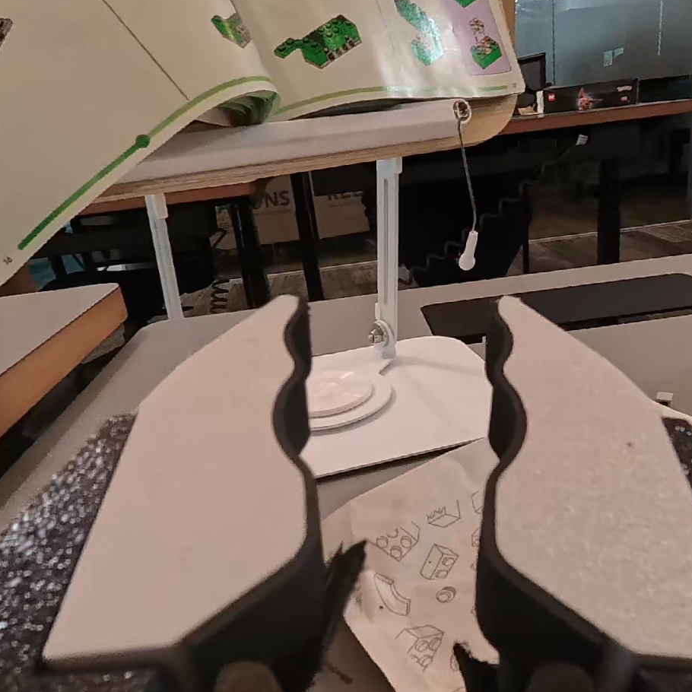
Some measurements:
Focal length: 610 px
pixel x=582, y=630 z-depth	6cm.
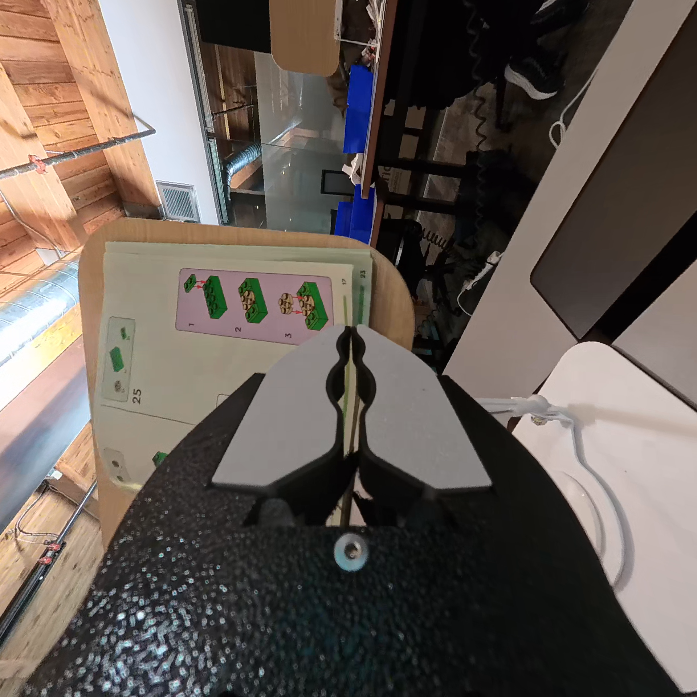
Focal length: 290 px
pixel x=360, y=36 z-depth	115cm.
